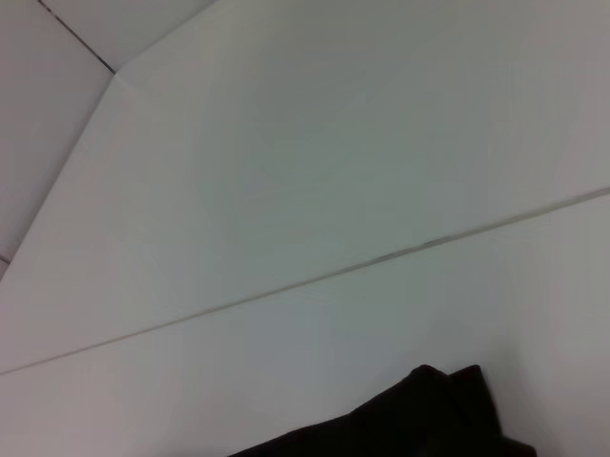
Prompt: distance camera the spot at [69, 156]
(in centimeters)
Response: I'd estimate 87.1 centimetres.

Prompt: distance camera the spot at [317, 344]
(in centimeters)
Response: I'd estimate 33.5 centimetres.

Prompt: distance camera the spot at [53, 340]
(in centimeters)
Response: I'd estimate 54.1 centimetres.

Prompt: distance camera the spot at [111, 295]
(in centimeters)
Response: I'd estimate 52.5 centimetres.

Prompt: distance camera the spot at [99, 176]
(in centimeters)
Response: I'd estimate 73.7 centimetres.

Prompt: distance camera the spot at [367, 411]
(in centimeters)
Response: I'd estimate 27.3 centimetres.

